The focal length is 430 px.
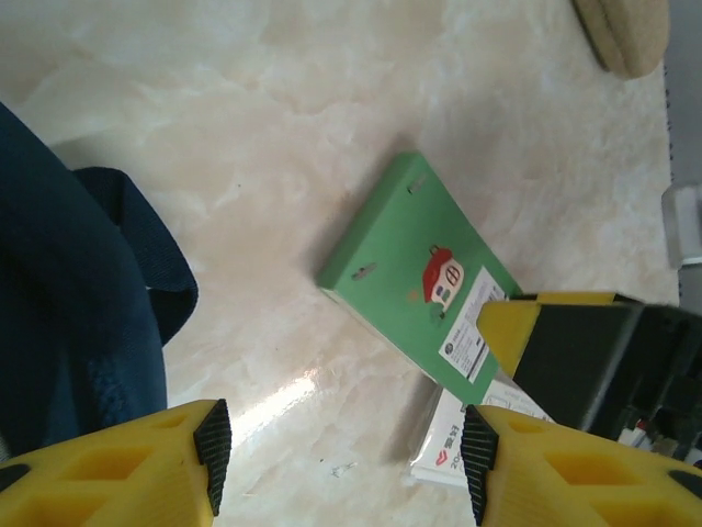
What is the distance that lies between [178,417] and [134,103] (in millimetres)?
143

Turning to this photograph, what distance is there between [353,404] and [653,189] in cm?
37.9

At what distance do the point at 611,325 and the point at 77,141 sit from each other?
22.3 cm

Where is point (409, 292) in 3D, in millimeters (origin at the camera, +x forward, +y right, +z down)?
(240, 37, 14)

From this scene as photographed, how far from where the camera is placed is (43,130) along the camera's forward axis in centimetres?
15.9

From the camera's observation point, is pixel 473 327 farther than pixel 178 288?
Yes

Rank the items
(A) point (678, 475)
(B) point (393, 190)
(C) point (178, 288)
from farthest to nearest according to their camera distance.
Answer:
(B) point (393, 190) > (C) point (178, 288) > (A) point (678, 475)

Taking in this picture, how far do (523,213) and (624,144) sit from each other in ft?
0.51

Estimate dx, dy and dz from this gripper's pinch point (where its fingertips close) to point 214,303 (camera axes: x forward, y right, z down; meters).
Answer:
(0.107, -0.061, -0.017)

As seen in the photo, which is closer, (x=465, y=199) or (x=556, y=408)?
(x=556, y=408)

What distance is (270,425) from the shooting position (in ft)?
0.73

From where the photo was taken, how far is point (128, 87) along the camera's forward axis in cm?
17.2

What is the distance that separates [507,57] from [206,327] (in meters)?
0.26

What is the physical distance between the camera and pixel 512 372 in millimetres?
195

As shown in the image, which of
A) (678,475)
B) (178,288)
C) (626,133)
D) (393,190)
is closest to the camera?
(678,475)

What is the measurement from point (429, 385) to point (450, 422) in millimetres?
30

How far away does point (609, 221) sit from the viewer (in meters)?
0.38

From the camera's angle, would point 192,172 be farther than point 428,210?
No

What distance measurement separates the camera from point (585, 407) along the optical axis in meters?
0.18

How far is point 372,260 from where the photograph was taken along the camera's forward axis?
225mm

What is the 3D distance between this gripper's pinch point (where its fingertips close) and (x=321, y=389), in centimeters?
14.8

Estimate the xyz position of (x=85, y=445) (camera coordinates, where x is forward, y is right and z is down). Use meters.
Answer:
(0.070, -0.043, 0.029)

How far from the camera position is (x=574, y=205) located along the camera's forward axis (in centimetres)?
34.9

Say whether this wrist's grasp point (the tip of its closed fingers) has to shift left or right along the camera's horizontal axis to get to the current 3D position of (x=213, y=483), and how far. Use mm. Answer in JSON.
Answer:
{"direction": "left", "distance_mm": 27}

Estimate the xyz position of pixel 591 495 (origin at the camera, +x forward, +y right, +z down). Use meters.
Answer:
(0.059, 0.034, 0.032)

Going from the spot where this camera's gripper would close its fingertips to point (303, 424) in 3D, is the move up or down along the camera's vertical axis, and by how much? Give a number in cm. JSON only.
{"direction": "down", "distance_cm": 5.1}

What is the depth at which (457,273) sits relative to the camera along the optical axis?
0.855 feet
